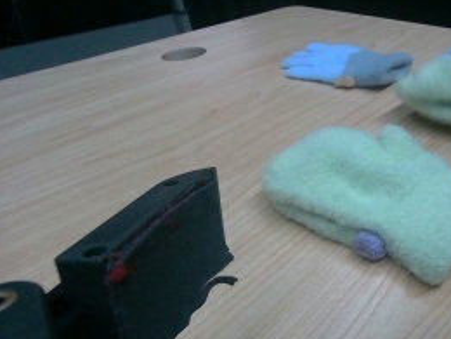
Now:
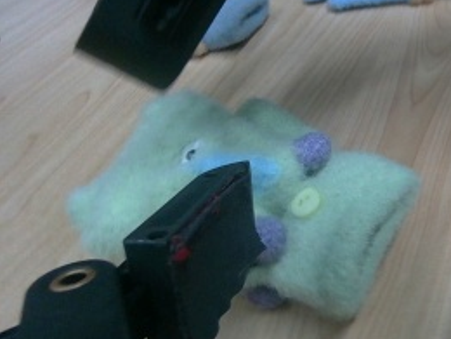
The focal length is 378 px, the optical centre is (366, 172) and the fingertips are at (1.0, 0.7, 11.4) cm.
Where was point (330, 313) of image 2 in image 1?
[421, 276]
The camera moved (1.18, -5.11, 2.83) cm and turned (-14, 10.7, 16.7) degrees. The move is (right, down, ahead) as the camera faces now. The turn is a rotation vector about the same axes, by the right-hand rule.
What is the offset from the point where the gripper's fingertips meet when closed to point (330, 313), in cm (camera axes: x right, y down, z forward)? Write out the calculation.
Same point in image 1: (421, 276)
Lens distortion: small
Corrected for the turn = (421, 276) rotated by (14, -10.7, -16.7) degrees = (363, 172)
Disparity in y = 172 - 313 = -141 px
Pixels from centre = 172 - 172 = 0 px
Depth = (focal length * move down - pixels from centre * move ahead) / disparity = (378 * (-5.11) - 0 * 2.83) / (-141) = (-1931.58 - 0) / (-141) = -1931.58 / (-141) = 13.7 cm
Right of the camera = (x - centre x) * depth / focal length = (330 - 366) * 13.7 / 378 = -1.3 cm
Down from the camera = (y - centre y) * depth / focal length = (313 - 172) * 13.7 / 378 = 5.1 cm
Offset = (right, down, depth) - fingertips = (-1.3, 5.1, 13.7) - (1.0, 0.7, 11.4) = (-2.3, 4.4, 2.3) cm
Between the fingers? no
